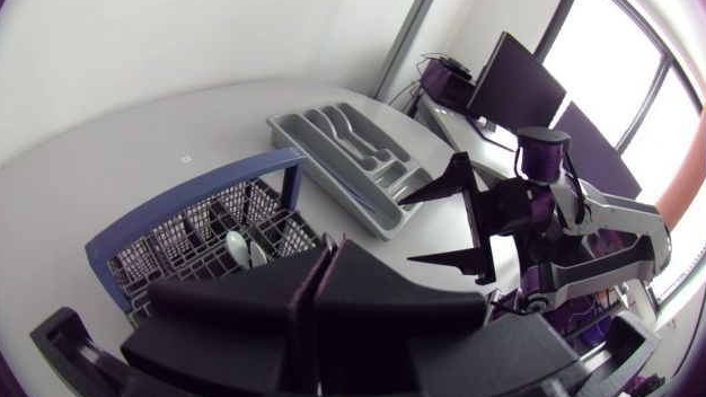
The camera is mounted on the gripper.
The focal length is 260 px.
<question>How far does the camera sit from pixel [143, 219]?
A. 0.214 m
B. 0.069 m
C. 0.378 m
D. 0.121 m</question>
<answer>D</answer>
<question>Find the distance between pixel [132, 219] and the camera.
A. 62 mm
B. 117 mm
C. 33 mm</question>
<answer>B</answer>
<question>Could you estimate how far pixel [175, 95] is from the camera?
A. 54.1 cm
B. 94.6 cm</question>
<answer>A</answer>
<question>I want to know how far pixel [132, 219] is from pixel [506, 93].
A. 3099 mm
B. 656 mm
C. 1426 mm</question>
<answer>C</answer>
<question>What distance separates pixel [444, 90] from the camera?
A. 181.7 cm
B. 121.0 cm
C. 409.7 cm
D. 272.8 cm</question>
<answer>B</answer>
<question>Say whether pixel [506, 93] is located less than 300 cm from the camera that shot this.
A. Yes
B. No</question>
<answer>A</answer>
